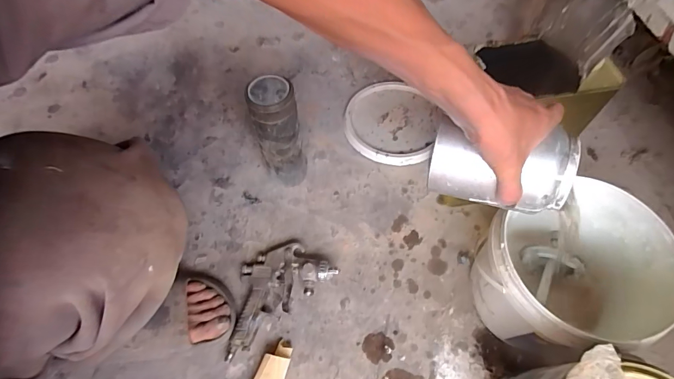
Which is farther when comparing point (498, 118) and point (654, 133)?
point (654, 133)

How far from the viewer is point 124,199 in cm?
21.8

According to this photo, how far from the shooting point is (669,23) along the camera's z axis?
0.509 m

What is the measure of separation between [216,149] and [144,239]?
545 millimetres

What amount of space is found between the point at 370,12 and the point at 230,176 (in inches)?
20.09

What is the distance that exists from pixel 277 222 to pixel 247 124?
23.4cm

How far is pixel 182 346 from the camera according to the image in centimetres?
53.3

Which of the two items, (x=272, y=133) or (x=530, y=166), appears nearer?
(x=530, y=166)

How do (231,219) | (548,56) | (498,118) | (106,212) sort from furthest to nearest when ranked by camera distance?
(231,219) → (548,56) → (498,118) → (106,212)

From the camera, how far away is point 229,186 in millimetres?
702

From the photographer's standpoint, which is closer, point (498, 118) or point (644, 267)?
point (498, 118)

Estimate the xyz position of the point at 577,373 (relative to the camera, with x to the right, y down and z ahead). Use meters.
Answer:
(0.215, 0.164, 0.339)

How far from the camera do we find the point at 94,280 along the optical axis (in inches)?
8.19

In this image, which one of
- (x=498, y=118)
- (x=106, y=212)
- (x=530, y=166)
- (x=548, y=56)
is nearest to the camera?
(x=106, y=212)

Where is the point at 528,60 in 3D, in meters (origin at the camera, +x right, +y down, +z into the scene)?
(0.288, -0.195, 0.573)

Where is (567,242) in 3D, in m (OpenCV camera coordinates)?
(0.307, 0.071, 0.508)

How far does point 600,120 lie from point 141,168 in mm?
859

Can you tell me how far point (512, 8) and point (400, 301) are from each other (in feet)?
2.849

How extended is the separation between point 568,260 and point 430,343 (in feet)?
0.741

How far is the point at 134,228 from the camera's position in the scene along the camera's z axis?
22.0cm

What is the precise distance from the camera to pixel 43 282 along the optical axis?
19.0 cm

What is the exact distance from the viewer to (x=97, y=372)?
0.553 m

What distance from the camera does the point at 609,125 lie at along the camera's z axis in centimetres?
77.1
